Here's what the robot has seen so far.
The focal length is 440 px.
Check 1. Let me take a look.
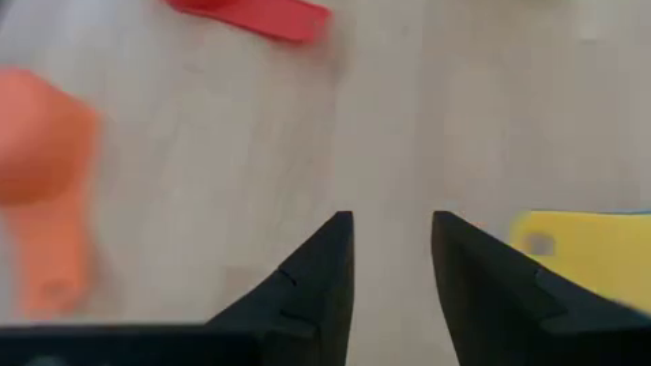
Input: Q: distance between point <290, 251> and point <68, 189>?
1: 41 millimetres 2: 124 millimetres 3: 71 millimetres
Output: 2
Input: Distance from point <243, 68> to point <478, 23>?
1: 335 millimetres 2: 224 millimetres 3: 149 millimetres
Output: 3
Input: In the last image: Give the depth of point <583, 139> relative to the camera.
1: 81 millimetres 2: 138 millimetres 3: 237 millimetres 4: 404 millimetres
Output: 3
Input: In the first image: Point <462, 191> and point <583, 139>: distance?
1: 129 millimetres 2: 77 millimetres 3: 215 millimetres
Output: 2
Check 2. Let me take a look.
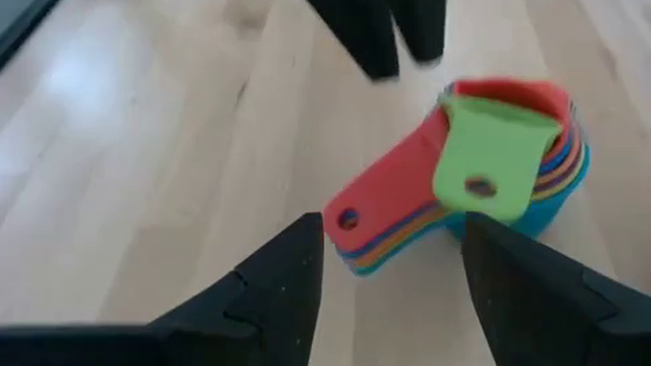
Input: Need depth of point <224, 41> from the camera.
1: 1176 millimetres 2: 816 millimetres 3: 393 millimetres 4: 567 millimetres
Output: 3
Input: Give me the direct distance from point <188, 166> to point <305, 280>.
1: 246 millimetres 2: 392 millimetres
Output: 1
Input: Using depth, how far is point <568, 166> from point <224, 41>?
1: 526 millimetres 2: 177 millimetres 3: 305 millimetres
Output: 3
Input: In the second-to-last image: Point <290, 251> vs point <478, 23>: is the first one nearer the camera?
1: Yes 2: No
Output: 1
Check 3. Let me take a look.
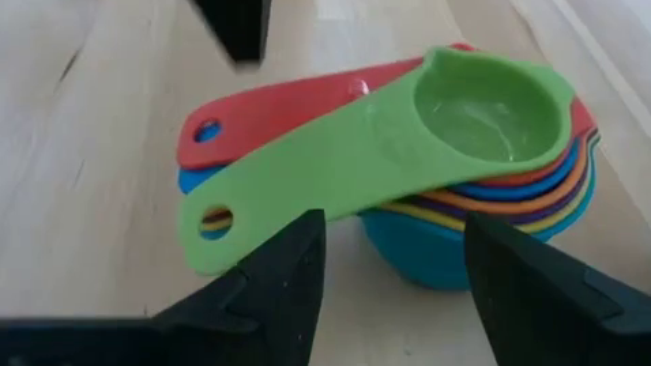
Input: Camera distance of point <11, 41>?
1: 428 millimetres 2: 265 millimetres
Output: 2
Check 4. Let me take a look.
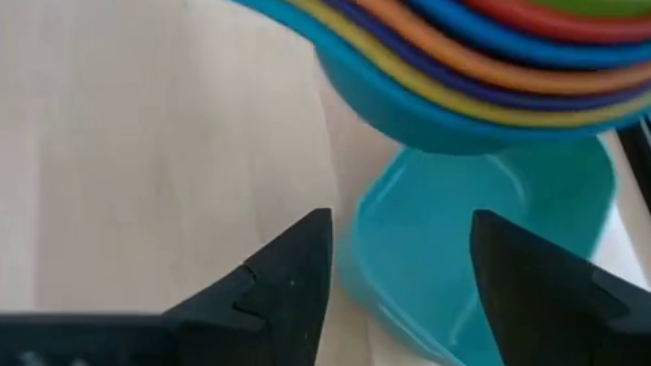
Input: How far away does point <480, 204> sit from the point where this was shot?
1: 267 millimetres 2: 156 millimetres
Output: 1
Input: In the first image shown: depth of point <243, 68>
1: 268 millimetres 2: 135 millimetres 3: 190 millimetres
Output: 1
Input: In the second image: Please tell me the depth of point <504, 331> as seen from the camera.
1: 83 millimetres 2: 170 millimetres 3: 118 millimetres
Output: 1
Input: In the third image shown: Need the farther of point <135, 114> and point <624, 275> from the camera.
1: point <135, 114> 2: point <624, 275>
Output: 1
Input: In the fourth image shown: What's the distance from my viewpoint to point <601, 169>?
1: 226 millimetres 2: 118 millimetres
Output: 1
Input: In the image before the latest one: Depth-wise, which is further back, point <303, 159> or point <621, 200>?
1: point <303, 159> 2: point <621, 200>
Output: 2
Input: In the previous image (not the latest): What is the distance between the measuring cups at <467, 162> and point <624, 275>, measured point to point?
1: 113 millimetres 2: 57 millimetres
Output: 1
